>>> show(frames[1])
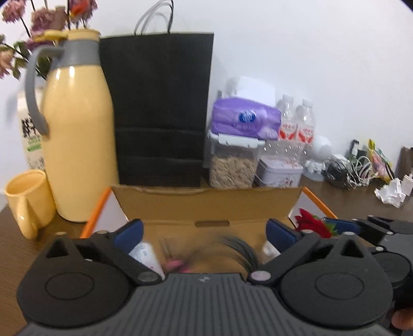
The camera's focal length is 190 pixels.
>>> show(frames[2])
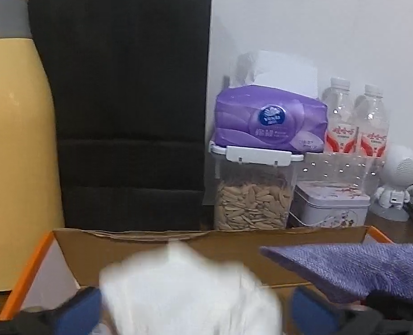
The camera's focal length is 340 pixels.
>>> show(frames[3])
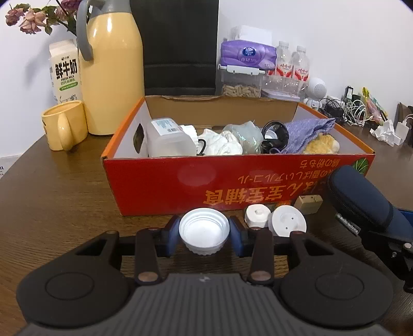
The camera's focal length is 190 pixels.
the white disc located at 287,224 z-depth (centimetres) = 17
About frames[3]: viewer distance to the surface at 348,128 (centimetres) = 51
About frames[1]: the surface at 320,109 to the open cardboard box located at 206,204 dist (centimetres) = 48
